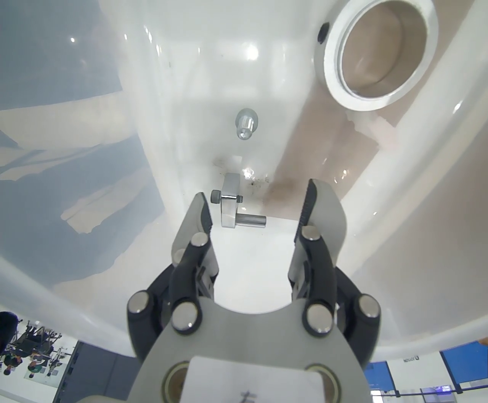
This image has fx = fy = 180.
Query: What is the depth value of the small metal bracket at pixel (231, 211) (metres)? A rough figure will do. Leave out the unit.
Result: 0.12
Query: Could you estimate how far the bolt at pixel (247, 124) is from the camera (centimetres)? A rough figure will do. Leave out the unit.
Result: 10
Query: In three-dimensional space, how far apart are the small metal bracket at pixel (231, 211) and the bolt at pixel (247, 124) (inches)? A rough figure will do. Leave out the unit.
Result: 2
